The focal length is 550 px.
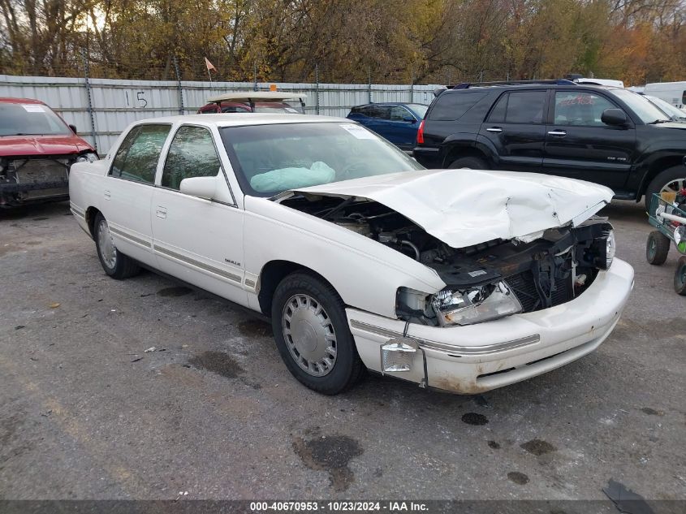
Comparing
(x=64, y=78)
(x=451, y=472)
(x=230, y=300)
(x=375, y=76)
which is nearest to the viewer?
(x=451, y=472)

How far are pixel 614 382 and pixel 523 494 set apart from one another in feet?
4.30

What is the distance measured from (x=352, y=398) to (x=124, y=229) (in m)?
2.84

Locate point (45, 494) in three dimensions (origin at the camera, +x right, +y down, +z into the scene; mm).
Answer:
(-1357, 1080, 2508)

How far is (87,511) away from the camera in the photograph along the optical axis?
2400mm

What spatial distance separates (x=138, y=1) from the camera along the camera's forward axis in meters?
20.2

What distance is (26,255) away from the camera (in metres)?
6.50

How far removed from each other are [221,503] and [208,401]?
907mm

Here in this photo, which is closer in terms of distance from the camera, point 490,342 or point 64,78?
point 490,342

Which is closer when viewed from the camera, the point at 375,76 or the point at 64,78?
the point at 64,78

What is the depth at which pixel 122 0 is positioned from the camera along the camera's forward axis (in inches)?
793

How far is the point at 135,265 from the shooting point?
5438 mm

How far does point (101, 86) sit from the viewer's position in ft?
45.9

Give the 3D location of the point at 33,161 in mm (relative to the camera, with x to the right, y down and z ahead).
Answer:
(-4625, -1433, 8234)

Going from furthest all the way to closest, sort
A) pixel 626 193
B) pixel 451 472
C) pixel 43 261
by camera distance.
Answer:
pixel 626 193, pixel 43 261, pixel 451 472

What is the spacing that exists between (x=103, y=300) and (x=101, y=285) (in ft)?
1.57

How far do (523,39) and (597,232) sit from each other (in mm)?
32537

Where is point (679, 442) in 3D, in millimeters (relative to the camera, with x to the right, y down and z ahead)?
(1707, 940, 2797)

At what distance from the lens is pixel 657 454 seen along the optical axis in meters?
2.71

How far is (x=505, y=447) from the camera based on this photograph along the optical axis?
280cm

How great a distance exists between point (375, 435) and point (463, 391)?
0.54 m

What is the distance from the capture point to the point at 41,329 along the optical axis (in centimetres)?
436

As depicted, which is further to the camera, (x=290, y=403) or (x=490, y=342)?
(x=290, y=403)
